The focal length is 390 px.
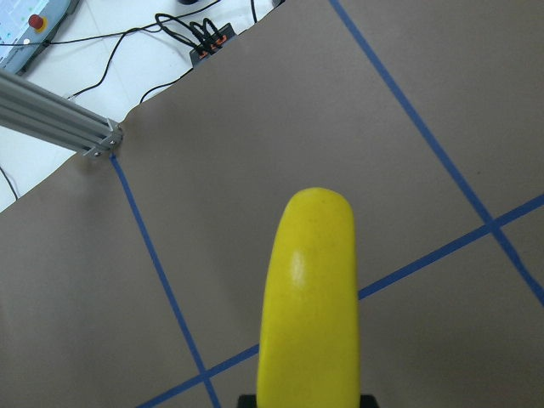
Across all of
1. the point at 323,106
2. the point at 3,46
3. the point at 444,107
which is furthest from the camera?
the point at 3,46

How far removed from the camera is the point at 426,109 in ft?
1.52

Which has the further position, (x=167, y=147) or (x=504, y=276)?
(x=167, y=147)

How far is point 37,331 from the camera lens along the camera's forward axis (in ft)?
2.02

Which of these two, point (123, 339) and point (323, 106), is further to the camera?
point (123, 339)

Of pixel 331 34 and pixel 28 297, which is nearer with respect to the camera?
pixel 331 34

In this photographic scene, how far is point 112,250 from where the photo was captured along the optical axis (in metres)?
0.59

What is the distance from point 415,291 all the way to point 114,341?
0.42 metres

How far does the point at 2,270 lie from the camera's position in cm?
66.1

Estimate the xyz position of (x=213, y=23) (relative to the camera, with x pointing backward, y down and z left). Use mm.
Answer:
(-719, -329, 107)

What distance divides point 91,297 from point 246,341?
0.848ft

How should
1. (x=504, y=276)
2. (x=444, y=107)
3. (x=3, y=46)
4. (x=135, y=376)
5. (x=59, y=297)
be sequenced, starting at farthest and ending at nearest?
(x=3, y=46)
(x=59, y=297)
(x=135, y=376)
(x=444, y=107)
(x=504, y=276)

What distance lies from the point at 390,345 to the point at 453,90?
0.991 ft

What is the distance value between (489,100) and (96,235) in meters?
0.57

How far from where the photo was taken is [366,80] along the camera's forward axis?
1.623 feet

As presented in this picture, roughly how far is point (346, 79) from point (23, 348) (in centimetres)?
63.8

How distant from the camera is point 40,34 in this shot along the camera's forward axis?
2.758 ft

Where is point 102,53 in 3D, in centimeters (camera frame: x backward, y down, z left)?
(-80.2, -30.7, 34.8)

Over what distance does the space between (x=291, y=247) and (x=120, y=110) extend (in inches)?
27.86

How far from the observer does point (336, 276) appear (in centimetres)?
14.7

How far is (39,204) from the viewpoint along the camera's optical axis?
0.66m

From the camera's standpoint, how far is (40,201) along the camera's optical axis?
65.5 cm

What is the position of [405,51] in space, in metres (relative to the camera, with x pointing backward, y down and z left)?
(-0.483, -0.187, -0.165)
